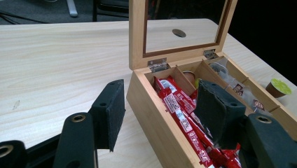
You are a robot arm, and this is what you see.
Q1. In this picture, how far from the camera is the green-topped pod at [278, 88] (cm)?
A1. around 37.6 centimeters

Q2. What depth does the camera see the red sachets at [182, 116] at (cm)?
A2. around 19.8 centimeters

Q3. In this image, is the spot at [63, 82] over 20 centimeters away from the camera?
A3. yes

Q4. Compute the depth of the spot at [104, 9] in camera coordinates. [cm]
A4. around 101.5 centimeters

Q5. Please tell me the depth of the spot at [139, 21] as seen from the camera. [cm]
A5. around 20.2 centimeters

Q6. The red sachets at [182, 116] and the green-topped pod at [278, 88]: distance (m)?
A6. around 0.333 meters

